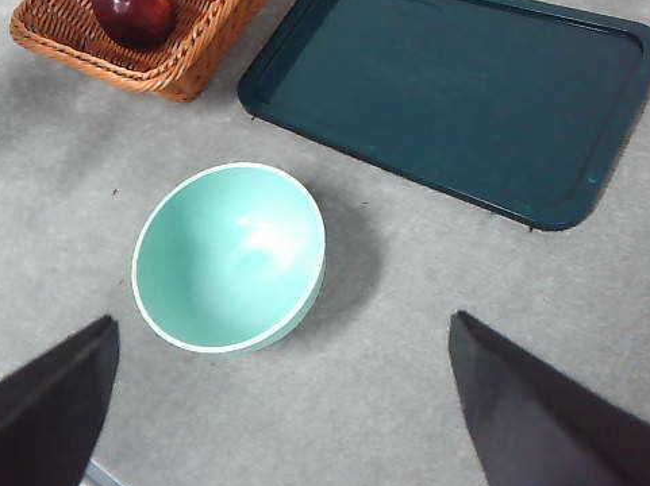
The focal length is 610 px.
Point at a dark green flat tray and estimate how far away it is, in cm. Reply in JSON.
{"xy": [456, 88], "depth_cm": 42.8}
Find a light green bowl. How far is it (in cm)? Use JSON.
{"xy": [230, 257], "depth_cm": 41.6}
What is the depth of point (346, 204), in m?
0.413
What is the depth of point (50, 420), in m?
0.093
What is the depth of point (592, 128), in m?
0.385
